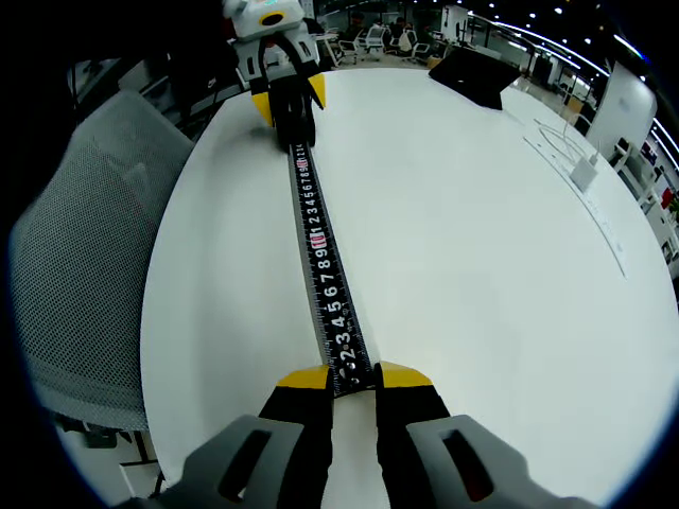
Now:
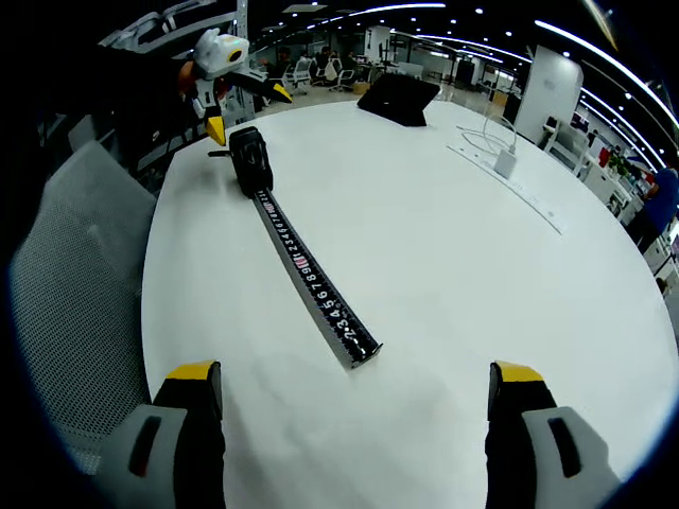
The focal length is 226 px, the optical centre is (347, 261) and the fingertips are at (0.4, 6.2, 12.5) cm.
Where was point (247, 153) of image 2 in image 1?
[285, 100]
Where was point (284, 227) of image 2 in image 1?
[313, 190]
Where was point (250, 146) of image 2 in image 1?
[291, 95]
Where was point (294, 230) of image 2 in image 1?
[322, 196]
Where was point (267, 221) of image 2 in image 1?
[294, 182]
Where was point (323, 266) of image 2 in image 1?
[342, 251]
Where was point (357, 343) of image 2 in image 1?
[352, 369]
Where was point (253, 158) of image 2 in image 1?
[289, 106]
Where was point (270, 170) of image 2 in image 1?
[312, 122]
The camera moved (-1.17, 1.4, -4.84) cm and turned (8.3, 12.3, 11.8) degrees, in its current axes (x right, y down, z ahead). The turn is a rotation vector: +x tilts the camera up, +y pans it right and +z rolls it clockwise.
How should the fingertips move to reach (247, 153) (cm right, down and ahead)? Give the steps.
Same point in image 1: (285, 100)
Lens distortion: noticeable, but triangulation still works here
Corrected for the turn = (285, 100) rotated by (-8.3, -12.3, -11.8) degrees = (207, 153)
Shift in x = 207 − 247 = -40 px
Pixels from centre = 207 − 347 = -140 px
Depth = (focal length × move right − pixels from centre × move ahead) ÷ shift = (226 × (-1.17) − (-140) × (-4.84)) ÷ (-40) = (-264.42 − 677.6) ÷ (-40) = -942.02 ÷ (-40) = 23.6 cm
Right of the camera ≈ -12.3 cm
Down from the camera ≈ -13.3 cm
From the fingertips = (right, down, depth) − fingertips = (-12.3, -13.3, 23.6) − (0.4, 6.2, 12.5) = (-12.7, -19.5, 11.1) cm
Between the fingers? no
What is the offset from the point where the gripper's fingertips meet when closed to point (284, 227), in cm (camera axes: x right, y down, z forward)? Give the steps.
Same point in image 1: (313, 190)
Lens distortion: small
Corrected for the turn = (313, 190) rotated by (-8.3, -12.3, -11.8) degrees = (252, 235)
Shift in x = 252 − 284 = -32 px
Pixels from centre = 252 − 347 = -95 px
Depth = (focal length × move right − pixels from centre × move ahead) ÷ shift = (226 × (-1.17) − (-95) × (-4.84)) ÷ (-32) = (-264.42 − 459.8) ÷ (-32) = -724.22 ÷ (-32) = 22.6 cm
Right of the camera ≈ -6.5 cm
Down from the camera ≈ -3.5 cm
From the fingertips = (right, down, depth) − fingertips = (-6.5, -3.5, 22.6) − (0.4, 6.2, 12.5) = (-6.9, -9.7, 10.1) cm
Between the fingers? no
